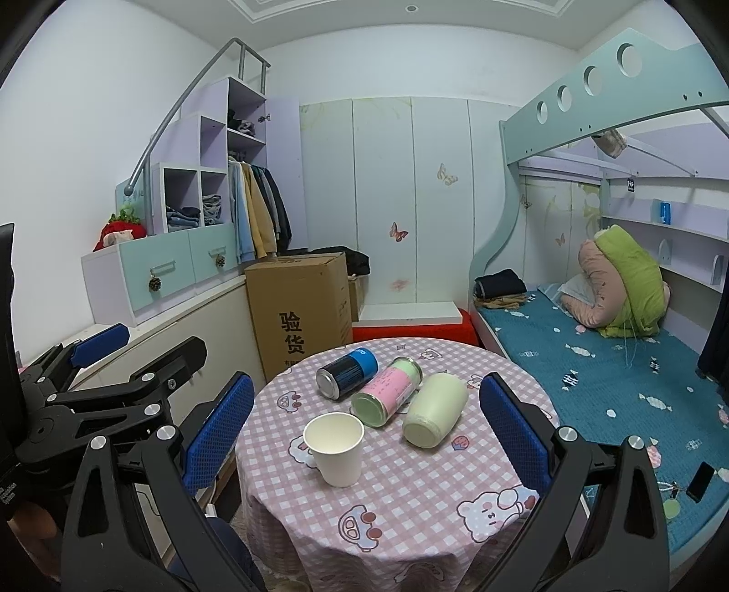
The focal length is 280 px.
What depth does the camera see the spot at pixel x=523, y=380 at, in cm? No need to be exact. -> 48
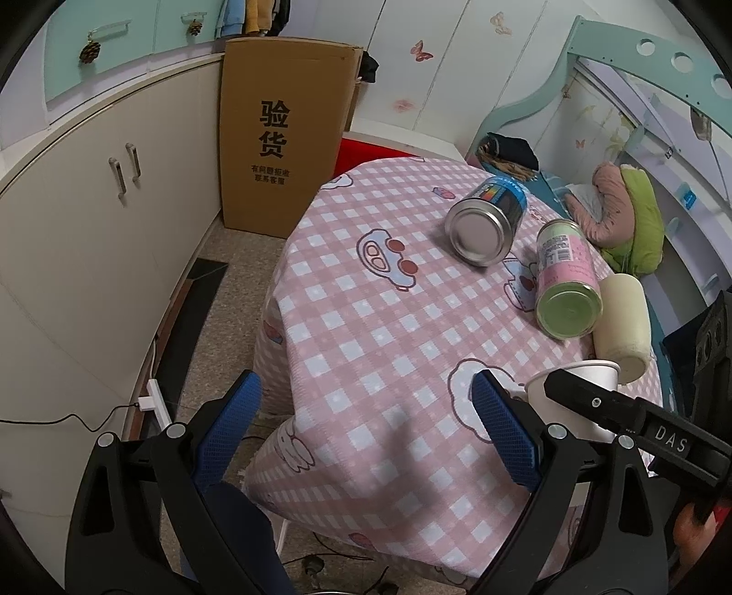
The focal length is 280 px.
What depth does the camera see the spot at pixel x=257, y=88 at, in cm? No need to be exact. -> 67
